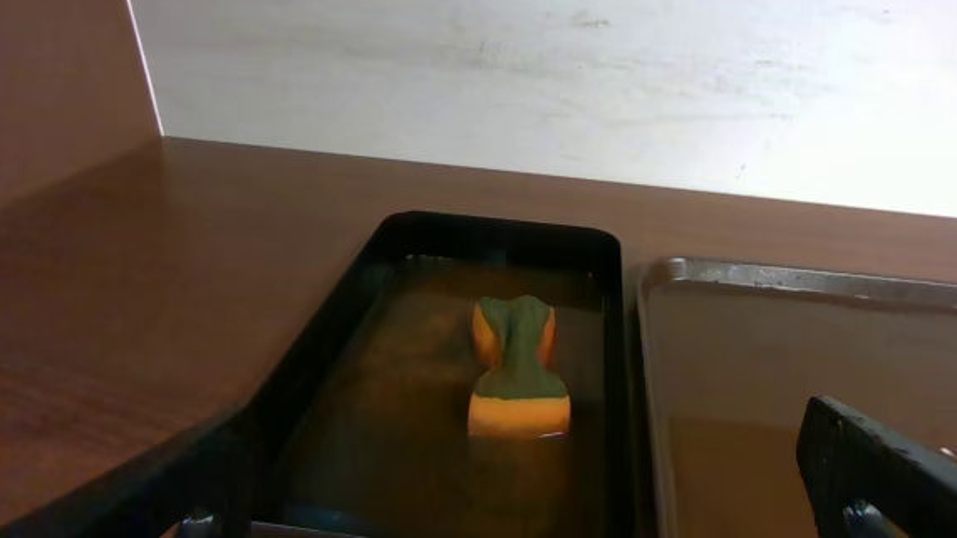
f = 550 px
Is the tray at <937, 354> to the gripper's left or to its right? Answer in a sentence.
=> To reach the tray at <937, 354>, the hand has to go right.
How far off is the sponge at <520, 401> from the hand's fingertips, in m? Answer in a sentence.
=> The gap between the jaw tips and the sponge at <520, 401> is about 0.202 m.
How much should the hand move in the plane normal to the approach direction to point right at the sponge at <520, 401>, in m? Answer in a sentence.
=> It's 0.008 m to the left and 0.134 m down in the gripper's frame.
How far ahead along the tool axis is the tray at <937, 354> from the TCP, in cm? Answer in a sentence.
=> Along where the gripper points, the separation between its tips and the tray at <937, 354> is 23.4 cm.
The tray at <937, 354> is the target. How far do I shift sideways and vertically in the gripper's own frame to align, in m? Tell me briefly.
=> You'd move 0.283 m to the right and 0.169 m down.
